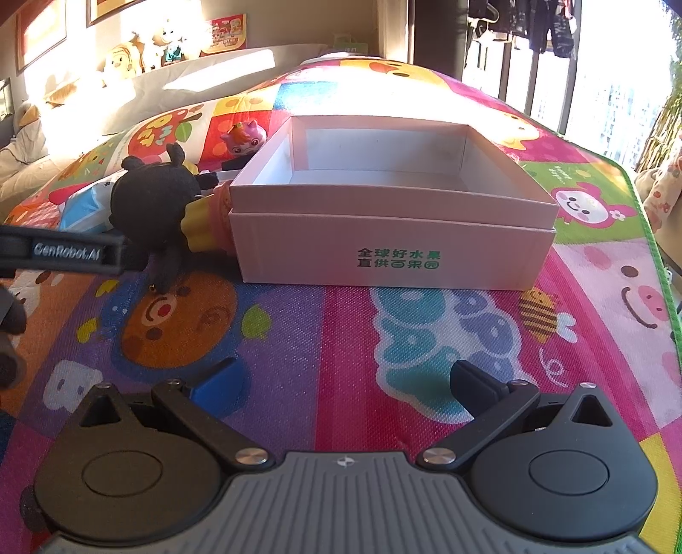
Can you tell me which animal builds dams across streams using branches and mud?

Beavers build dams from branches and mud.

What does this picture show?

An open pink box sits beside a dark plush toy on a colourful cartoon-patterned mat, with black gripper jaws in front.

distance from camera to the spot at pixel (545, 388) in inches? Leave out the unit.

5.5

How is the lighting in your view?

Bright sunlight, overexposed in places.

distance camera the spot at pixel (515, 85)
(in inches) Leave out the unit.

106.9

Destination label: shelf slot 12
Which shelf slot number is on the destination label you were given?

The label says shelf slot 12.

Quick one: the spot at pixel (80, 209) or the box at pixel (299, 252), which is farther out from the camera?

spot at pixel (80, 209)

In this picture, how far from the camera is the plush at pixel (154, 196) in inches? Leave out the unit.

7.9

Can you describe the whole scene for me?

My gripper is open over a brightly coloured mat printed with cartoon pictures. Beyond it are an open cardboard box, a dark soft toy and a few other items. In the background there is a pale sofa with toys along it, and sunlight comes in from a bright window area on the right.

